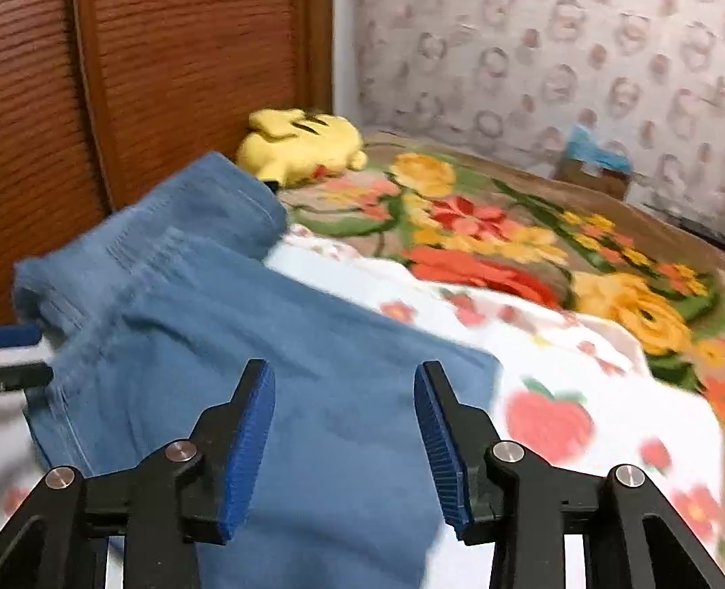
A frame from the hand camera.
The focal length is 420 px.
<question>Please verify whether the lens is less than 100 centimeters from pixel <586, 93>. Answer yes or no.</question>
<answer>no</answer>
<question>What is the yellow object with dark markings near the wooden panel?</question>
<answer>A plush toy</answer>
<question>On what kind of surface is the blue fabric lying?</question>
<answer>A bed with a patterned sheet</answer>
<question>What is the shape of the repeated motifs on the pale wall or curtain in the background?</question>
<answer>Round, ring-like shapes</answer>
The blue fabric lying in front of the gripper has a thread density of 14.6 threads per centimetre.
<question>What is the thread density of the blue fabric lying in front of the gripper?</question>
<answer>The thread density of the blue fabric is 14.6 threads per centimetre.</answer>
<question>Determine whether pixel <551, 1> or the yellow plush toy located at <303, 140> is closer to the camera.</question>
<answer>The yellow plush toy located at <303, 140> is nearer the lens.</answer>
